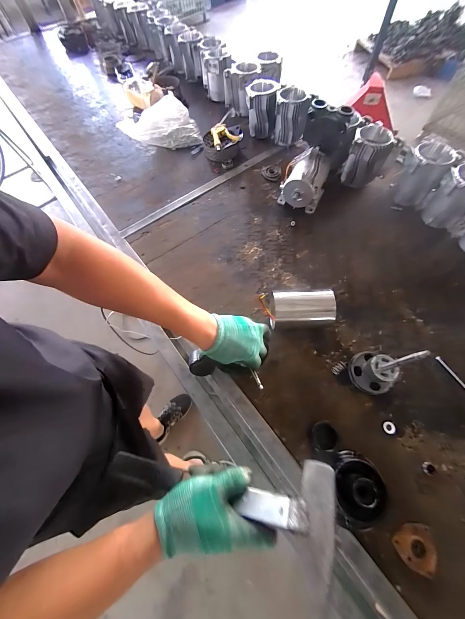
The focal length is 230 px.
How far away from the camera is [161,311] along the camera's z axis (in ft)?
1.16

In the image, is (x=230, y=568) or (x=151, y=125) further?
(x=230, y=568)

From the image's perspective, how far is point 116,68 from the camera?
3.541 ft

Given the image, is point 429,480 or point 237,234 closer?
point 429,480

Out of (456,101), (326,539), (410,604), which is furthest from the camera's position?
(456,101)

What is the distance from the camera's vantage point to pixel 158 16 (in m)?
1.06

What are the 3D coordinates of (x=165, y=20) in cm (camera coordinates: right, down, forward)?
(-29.7, -128.9, 104.2)

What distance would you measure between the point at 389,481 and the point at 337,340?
0.911ft

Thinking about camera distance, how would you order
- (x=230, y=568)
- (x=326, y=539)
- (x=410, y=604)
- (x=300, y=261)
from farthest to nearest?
1. (x=230, y=568)
2. (x=300, y=261)
3. (x=410, y=604)
4. (x=326, y=539)

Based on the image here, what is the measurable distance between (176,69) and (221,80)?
0.34 metres

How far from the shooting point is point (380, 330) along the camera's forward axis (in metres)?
0.56

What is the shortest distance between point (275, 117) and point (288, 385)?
88.5 cm

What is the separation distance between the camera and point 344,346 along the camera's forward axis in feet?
1.80

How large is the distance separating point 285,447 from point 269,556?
1.00 metres

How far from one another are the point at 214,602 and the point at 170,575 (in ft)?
0.88

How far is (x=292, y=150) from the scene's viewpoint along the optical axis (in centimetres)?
85.8

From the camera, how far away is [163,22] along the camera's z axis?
1.06 meters

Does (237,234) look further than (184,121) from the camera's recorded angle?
No

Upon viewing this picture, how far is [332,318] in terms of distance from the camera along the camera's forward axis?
0.52 m

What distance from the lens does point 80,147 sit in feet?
2.98

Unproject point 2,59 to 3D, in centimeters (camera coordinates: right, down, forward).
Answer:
(-123.7, -134.2, 125.4)

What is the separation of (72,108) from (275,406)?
1.42 metres

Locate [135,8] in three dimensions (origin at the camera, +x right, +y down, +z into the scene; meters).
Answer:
(-0.456, -1.421, 1.103)
